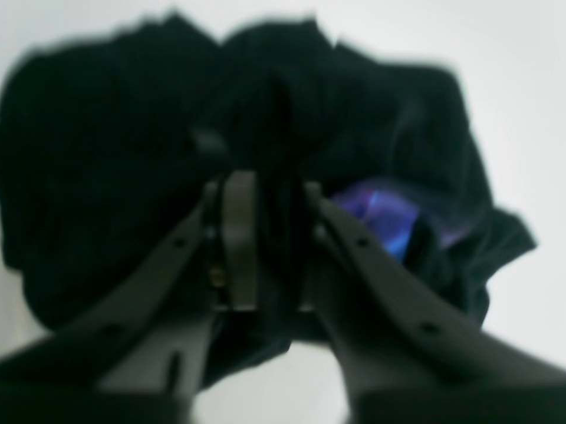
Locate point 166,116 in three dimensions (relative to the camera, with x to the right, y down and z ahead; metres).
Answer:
(-0.067, -0.055, 0.184)

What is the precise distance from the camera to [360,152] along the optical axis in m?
0.177

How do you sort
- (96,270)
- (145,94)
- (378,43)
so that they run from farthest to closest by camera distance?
(378,43) → (145,94) → (96,270)

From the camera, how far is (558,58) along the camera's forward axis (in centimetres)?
28.7

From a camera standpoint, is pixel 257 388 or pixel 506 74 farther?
pixel 506 74

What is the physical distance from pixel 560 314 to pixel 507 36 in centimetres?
23.2

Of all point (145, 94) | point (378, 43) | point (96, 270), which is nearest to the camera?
point (96, 270)

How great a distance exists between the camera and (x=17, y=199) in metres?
0.157

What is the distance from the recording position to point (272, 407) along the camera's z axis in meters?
0.185

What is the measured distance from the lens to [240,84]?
0.653 feet

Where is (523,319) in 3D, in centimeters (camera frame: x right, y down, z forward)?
(15.8, 7.1, 21.7)

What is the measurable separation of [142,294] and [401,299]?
0.172ft

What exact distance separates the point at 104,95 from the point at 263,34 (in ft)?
0.412

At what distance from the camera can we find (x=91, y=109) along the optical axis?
0.567ft

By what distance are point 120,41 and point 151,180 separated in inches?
4.59

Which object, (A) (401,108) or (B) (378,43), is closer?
(A) (401,108)

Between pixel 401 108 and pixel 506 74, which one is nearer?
pixel 401 108

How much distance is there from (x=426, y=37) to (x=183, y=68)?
204mm

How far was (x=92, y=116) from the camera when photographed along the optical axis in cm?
17.2

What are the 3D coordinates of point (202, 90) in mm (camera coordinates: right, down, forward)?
(-49, -75, 196)

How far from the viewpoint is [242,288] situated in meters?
0.102

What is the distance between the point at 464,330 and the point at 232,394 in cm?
16.3

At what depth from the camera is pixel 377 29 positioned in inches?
10.62
